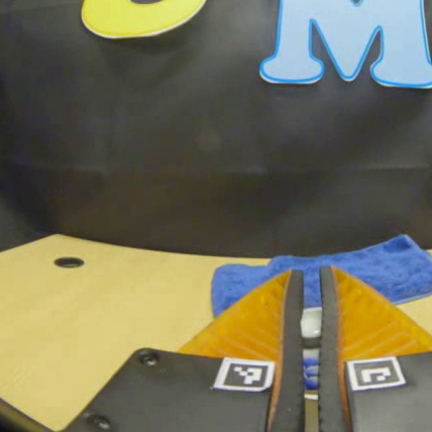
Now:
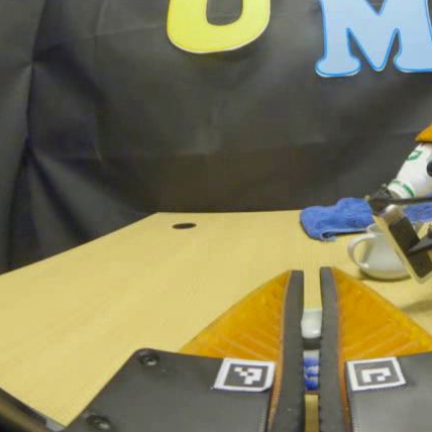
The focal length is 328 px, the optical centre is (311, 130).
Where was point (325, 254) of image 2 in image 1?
hidden
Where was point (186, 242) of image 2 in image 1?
[56, 294]
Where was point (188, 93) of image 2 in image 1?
[92, 90]
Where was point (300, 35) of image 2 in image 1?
[246, 24]
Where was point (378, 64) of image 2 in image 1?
[348, 71]
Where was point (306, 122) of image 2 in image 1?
[237, 144]
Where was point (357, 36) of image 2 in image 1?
[324, 31]
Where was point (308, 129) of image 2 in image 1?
[239, 154]
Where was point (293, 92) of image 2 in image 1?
[227, 99]
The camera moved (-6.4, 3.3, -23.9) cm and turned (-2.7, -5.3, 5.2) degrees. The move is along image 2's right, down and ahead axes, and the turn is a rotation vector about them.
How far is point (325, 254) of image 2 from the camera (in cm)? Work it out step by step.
Match in image 1: hidden, so can't triangulate
Depth by eye ≈ 49.9 cm
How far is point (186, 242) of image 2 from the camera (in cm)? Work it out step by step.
Match in image 1: (56, 294)
Lens distortion: too large to triangulate
Depth by eye ≈ 57.9 cm
